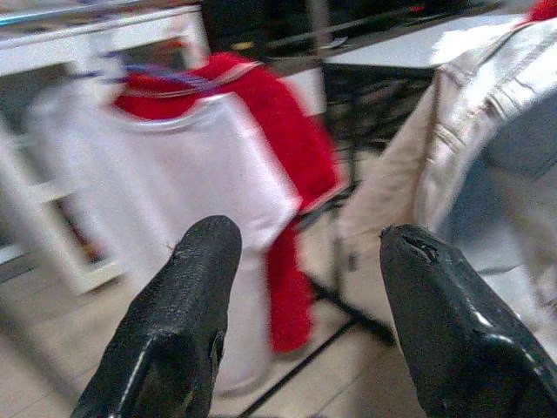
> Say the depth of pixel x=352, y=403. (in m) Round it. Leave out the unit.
0.81
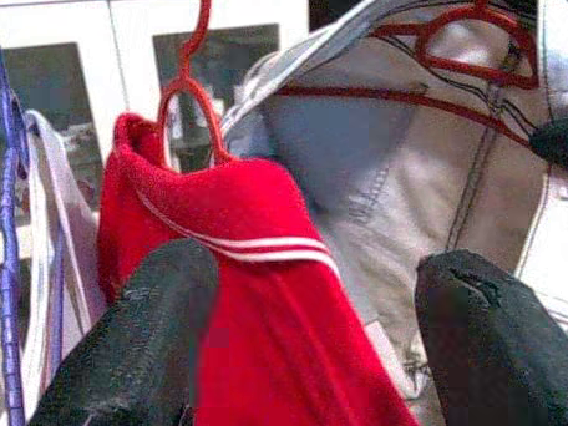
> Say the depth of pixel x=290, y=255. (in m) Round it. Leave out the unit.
0.17
